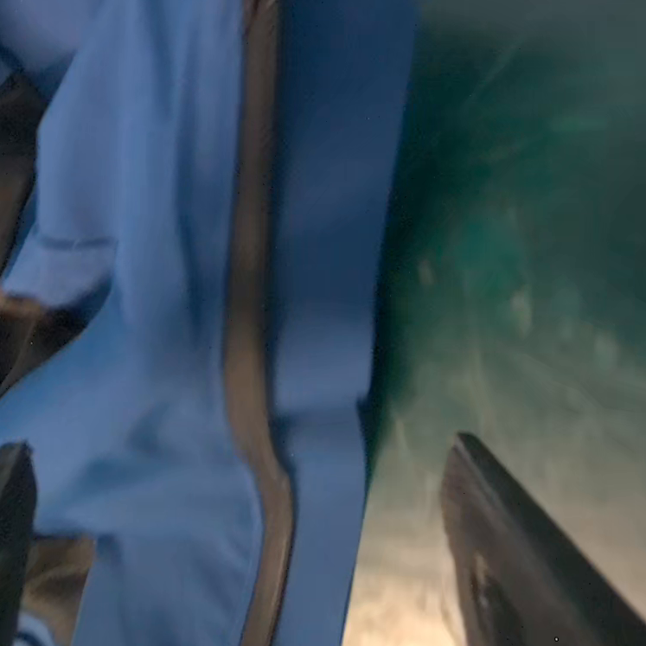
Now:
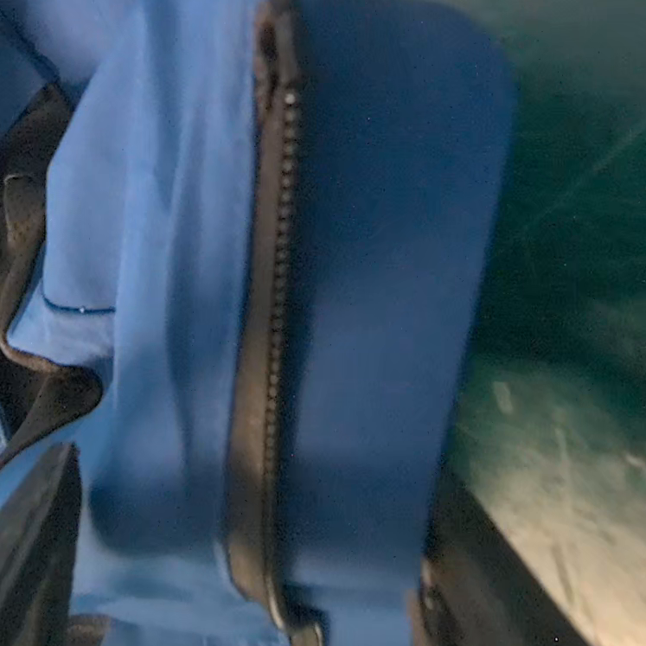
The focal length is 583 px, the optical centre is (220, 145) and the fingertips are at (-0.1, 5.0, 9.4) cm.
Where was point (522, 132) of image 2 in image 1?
[426, 61]
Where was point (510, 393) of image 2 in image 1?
[430, 268]
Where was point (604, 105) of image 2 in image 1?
[485, 36]
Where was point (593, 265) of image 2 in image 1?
[483, 158]
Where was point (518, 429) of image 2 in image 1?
[438, 295]
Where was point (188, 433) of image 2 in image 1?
[194, 283]
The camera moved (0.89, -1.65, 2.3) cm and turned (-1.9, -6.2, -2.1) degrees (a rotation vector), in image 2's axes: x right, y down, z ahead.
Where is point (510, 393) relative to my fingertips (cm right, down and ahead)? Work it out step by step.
Same point in image 1: (430, 268)
Lens distortion: small
Corrected for the turn = (430, 268) rotated by (1.9, 6.2, 2.1) degrees = (498, 262)
Disparity in y = 262 - 393 = -131 px
Pixels from centre = 262 - 145 = 117 px
Depth = (focal length · move down - pixels from centre · move ahead) / disparity = (583 · (-1.65) - 117 · 2.3) / (-131) = (-961.95 - 269.1) / (-131) = -1231.05 / (-131) = 9.4 cm
Right of the camera ≈ 4.7 cm
Down from the camera ≈ 3.7 cm
From the fingertips = (right, down, depth) - fingertips = (4.7, 3.7, 9.4) - (-0.1, 5.0, 9.4) = (4.8, -1.3, 0.0) cm
Would closing now pinch that exact spot? maybe
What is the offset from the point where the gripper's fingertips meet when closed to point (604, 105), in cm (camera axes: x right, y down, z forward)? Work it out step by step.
Same point in image 1: (485, 36)
Lens distortion: small, but non-square pixels can throw off triangulation
Depth ≈ 8.8 cm
Right of the camera = (x - centre x) · depth / focal length = (604 - 220) · 8.8 / 583 = 5.8 cm
Down from the camera = (y - centre y) · depth / focal length = (105 - 145) · 8.8 / 583 = -0.6 cm
From the fingertips = (right, down, depth) - fingertips = (5.8, -0.6, 8.8) - (-0.1, 5.0, 9.4) = (5.9, -5.6, -0.6) cm
Would closing now pinch that exact spot? no
